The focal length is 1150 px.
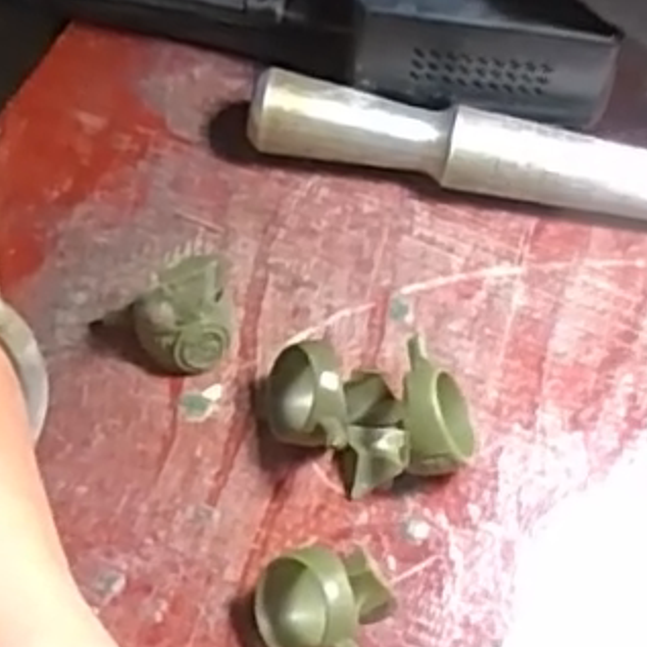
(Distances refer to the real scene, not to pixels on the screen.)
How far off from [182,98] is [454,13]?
0.09m

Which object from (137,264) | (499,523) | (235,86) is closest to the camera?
(499,523)

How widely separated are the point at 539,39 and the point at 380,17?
0.04 m

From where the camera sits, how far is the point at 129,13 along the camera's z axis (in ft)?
1.25

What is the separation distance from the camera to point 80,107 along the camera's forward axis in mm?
364

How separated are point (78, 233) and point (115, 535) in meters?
0.10

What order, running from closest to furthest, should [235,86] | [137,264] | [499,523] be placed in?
[499,523], [137,264], [235,86]

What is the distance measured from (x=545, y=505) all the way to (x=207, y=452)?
3.62 inches

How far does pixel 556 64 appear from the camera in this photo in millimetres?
336

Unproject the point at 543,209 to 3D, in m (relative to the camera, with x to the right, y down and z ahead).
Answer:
(0.067, -0.034, 0.349)

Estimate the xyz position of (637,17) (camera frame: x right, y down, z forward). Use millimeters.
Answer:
(84, -81, 311)

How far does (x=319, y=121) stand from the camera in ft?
1.12

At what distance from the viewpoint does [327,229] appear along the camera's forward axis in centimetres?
34.5

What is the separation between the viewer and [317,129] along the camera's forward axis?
34.2 cm

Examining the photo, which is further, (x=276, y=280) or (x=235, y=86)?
(x=235, y=86)

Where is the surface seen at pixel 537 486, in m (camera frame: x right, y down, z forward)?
(0.058, 0.044, 0.305)

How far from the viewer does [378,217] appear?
34.8 cm

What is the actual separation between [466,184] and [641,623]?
0.14m

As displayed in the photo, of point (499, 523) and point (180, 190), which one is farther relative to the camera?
point (180, 190)

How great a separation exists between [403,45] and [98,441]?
0.14m

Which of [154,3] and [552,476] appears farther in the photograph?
[154,3]

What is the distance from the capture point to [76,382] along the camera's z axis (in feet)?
1.04

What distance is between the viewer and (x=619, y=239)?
34.6cm
